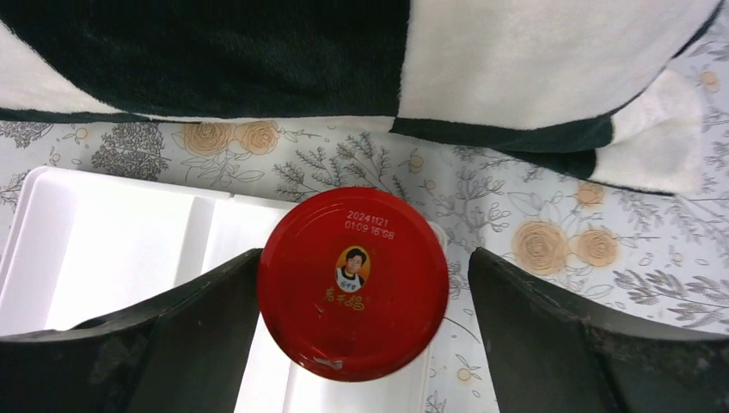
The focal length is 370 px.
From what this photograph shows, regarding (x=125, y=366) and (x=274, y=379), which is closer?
(x=125, y=366)

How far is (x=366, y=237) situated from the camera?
126mm

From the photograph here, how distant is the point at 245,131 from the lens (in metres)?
0.28

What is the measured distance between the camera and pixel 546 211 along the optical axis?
0.27 meters

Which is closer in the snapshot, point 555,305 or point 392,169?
point 555,305

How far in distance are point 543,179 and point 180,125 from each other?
0.28 m

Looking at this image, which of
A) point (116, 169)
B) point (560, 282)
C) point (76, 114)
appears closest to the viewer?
point (76, 114)

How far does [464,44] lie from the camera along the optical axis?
5.67 inches

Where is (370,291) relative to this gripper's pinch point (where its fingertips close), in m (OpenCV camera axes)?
(0.001, 0.008, -0.026)

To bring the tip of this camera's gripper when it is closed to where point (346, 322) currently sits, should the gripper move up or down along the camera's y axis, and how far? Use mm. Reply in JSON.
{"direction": "down", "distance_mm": 18}

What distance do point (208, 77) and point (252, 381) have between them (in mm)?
194

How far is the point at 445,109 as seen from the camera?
0.621ft

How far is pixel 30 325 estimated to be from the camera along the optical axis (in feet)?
0.82

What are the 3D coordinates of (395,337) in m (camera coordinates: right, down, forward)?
(0.009, 0.042, 0.122)

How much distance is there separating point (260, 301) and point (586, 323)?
95mm

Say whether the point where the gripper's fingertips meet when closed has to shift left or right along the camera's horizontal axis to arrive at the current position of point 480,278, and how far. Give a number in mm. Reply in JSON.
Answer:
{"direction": "right", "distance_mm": 42}

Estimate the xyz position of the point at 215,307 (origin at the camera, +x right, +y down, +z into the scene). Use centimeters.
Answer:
(-4.3, 2.7, 10.3)

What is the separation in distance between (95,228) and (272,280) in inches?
8.65

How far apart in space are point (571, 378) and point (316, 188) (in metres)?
0.22

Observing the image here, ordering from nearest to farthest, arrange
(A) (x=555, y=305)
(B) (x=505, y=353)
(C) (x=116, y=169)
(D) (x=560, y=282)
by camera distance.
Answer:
(A) (x=555, y=305) < (B) (x=505, y=353) < (D) (x=560, y=282) < (C) (x=116, y=169)

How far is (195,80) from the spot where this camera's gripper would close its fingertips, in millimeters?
108

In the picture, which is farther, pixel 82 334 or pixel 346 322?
pixel 346 322

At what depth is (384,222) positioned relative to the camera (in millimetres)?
127

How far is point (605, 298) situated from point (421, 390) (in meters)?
0.15

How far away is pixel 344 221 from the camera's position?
0.418ft

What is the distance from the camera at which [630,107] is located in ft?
0.81

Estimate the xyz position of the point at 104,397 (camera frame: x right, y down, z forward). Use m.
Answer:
(-0.044, 0.031, 0.061)
